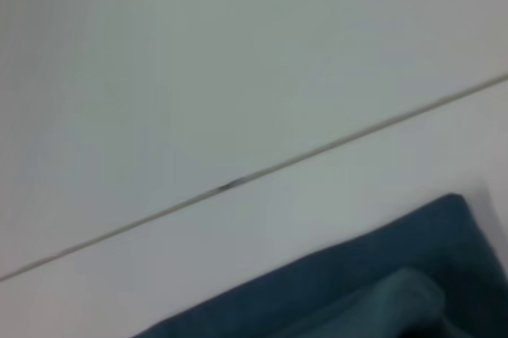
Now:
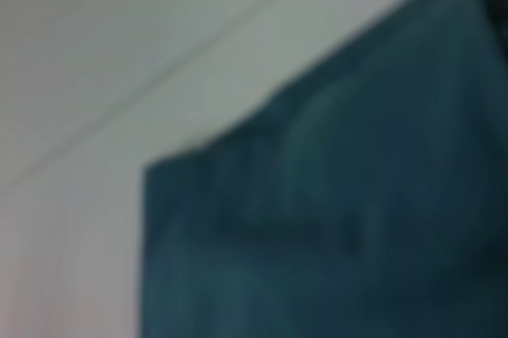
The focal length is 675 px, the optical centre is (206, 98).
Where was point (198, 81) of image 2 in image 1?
[64, 277]
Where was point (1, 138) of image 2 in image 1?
out of view
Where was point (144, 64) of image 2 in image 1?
[2, 242]
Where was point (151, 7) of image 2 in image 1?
[23, 178]
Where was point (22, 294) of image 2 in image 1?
out of view
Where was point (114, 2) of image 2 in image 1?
out of view
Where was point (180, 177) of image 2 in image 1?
out of view
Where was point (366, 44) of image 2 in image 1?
[260, 284]
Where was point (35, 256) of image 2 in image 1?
out of view
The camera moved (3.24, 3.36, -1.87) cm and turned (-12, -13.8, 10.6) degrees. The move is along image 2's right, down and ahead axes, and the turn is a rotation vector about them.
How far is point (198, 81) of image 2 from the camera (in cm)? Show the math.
In image 1: (64, 277)
Lens distortion: small
With the camera's turn undone = (64, 277) rotated by (12, 13.8, -10.6) degrees = (251, 137)
Disparity in y = 137 - 81 = 56 px
Pixels from centre = 137 - 98 = 39 px
Depth = (focal length × move down - pixels from centre × move ahead) / disparity = (675 × 3.36 - 39 × (-1.87)) / 56 = (2268 - (-72.93)) / 56 = 2340.93 / 56 = 41.8 cm
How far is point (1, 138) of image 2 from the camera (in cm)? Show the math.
In image 1: out of view, so can't triangulate
Estimated depth ≈ 63.5 cm
